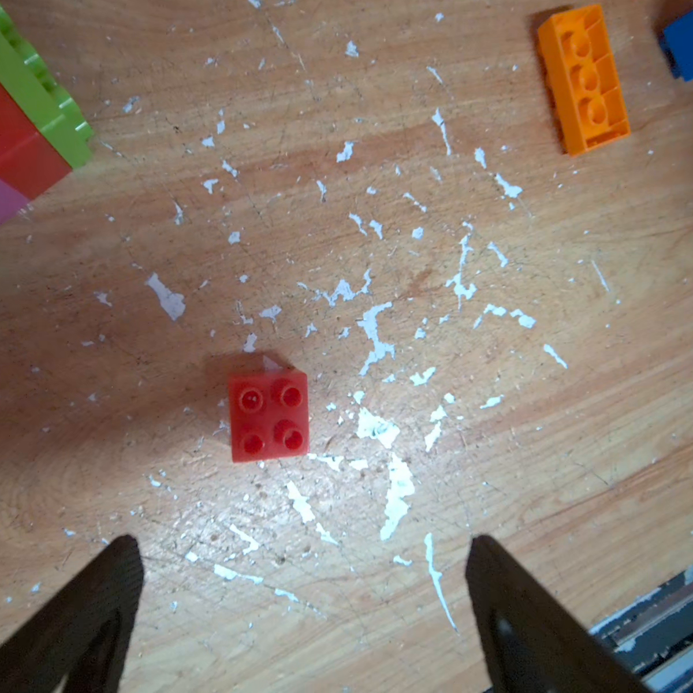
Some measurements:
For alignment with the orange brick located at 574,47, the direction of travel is right.
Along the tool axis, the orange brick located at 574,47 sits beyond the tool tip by eighteen centimetres.
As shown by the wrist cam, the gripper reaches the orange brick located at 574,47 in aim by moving up.
